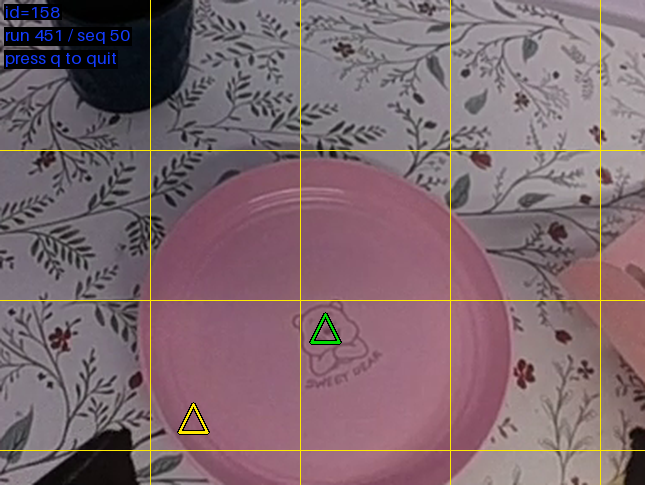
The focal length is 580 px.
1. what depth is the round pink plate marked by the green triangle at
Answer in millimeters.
313 mm.
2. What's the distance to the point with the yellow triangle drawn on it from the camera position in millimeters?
275 mm.
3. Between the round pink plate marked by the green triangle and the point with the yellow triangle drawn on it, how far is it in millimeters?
86 mm.
